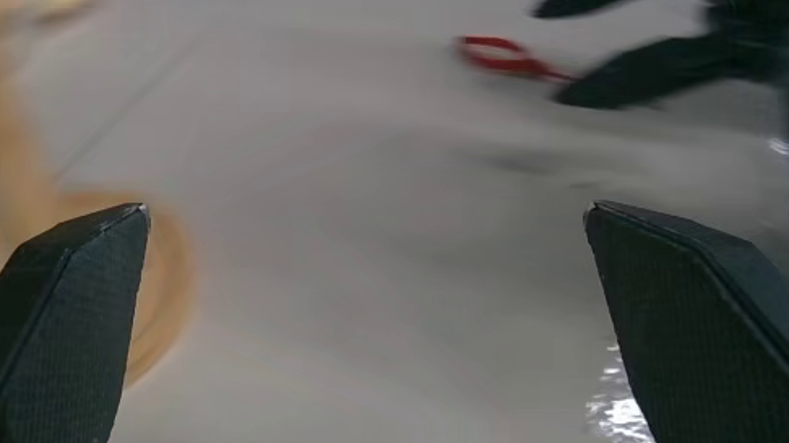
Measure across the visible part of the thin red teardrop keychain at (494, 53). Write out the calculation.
True size ~ 7.2 cm
Endpoints: (457, 45), (556, 68)
Apparent size = sqrt((556 - 457)**2 + (68 - 45)**2) = 102 px
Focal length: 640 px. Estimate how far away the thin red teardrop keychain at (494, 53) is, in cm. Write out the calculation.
Depth = focal length * true size / apparent size = 640 * 7.2 / 102 = 45.2 cm
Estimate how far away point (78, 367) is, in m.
0.07
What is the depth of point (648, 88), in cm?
27.1
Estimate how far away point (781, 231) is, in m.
0.32
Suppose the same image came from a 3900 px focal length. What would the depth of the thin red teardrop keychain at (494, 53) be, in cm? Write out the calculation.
Depth = focal length * true size / apparent size = 3900 * 7.2 / 102 = 275.3 cm
